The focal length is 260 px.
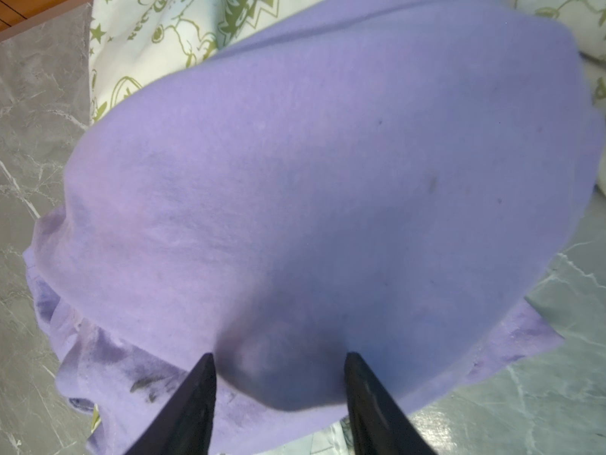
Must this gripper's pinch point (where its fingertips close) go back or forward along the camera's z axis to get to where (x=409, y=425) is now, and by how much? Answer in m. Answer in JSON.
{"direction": "back", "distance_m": 0.029}

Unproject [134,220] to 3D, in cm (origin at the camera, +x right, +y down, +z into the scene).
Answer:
(-7.7, -0.3, 11.0)

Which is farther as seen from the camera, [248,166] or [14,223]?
[14,223]

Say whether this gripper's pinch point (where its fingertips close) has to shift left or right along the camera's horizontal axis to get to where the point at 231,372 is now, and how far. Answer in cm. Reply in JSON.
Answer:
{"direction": "left", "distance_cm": 2.1}

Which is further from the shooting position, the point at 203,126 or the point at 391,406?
the point at 203,126

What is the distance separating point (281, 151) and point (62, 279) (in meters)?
0.132

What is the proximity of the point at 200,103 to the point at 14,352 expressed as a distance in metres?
0.411

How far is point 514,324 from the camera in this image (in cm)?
19.9

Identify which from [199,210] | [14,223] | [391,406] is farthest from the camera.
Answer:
[14,223]

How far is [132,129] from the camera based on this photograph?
11.0 cm

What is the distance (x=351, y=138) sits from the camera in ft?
0.368

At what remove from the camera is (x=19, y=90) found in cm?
31.5

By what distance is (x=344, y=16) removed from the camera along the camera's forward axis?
0.117 m

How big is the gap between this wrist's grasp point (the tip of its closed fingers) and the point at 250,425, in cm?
4.7

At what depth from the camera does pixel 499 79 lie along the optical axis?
0.125 m

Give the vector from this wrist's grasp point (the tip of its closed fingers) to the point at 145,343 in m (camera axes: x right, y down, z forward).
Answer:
(-0.064, 0.002, 0.018)

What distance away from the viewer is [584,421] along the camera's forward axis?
19.0cm

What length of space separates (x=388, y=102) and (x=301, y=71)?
0.040 m

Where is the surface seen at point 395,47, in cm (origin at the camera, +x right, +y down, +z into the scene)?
(4.0, -7.4, 11.4)

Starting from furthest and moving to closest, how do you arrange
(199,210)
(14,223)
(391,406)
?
(14,223) → (199,210) → (391,406)

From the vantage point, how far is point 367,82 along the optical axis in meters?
0.112

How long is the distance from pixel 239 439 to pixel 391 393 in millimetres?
73

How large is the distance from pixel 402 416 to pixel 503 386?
18.6 centimetres

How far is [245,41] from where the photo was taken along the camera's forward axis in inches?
4.61

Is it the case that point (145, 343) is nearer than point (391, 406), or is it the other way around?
point (391, 406)

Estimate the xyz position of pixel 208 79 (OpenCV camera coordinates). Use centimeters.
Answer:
(-4.2, -6.1, 10.7)

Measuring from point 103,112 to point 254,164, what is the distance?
12.1cm
